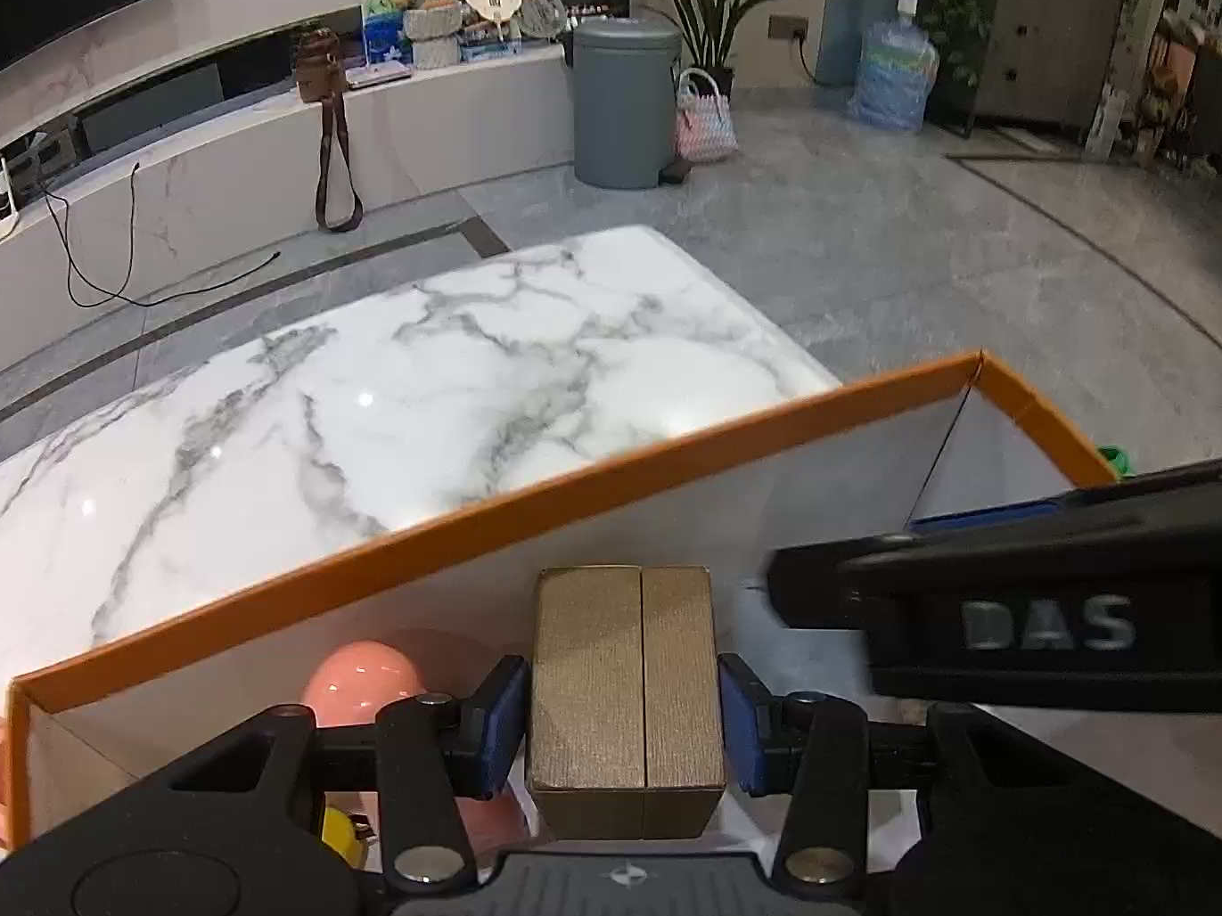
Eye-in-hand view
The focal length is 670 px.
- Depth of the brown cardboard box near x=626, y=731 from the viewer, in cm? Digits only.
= 13.0
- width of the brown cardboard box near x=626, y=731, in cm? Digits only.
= 3.9
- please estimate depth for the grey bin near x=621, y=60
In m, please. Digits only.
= 1.188
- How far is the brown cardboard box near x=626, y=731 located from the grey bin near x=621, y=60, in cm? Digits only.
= 146.5
